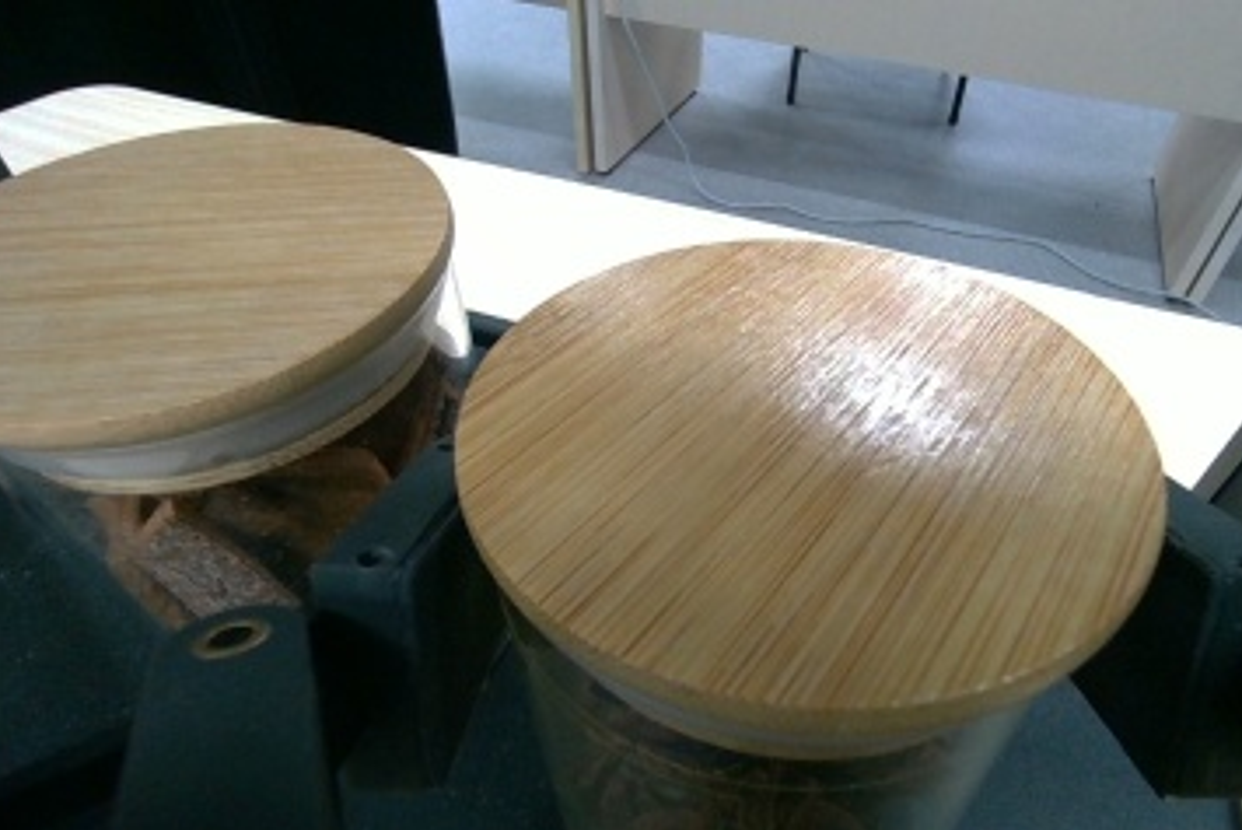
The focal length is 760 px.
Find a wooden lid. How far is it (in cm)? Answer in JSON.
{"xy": [813, 481], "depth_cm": 5.9}
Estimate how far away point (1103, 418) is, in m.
0.065
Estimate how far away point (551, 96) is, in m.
1.948
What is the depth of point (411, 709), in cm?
6.4
